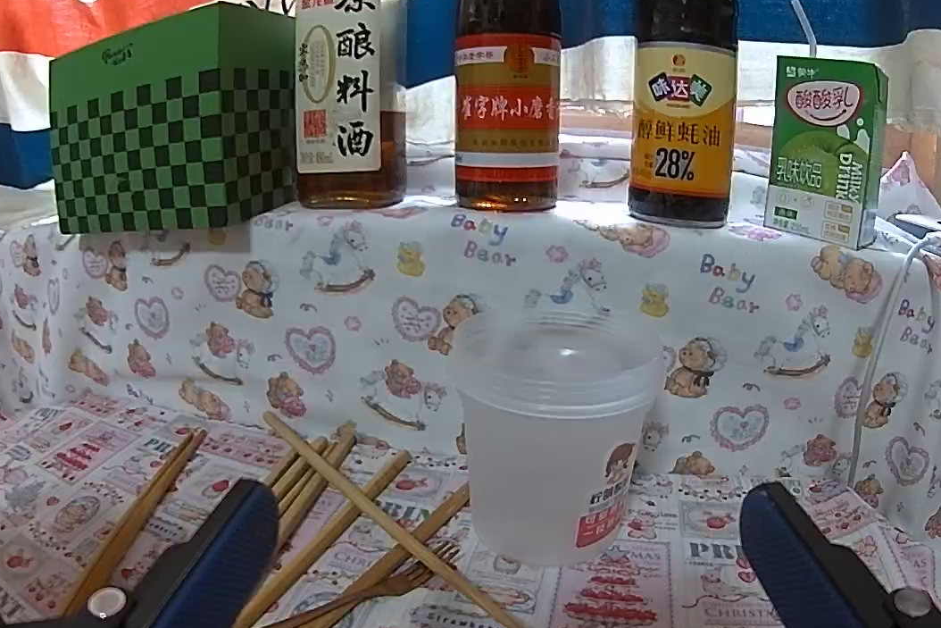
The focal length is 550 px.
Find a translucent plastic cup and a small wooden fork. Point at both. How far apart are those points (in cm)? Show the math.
Translucent plastic cup: at (555, 438), depth ≈ 20.8 cm
Small wooden fork: at (402, 581), depth ≈ 22.5 cm
Offset across the image ≈ 9.8 cm
Depth offset = 22.5 - 20.8 = 1.7 cm
Distance = √(offset across the image² + depth offset²) = √(9.8² + 1.7²) = 9.9 cm
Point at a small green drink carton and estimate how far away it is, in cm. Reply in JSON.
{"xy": [826, 152], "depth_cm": 26.2}
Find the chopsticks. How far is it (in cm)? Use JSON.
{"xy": [335, 527], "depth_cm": 25.3}
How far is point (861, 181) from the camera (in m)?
0.248
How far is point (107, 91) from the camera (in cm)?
25.2
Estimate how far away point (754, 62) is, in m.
0.294
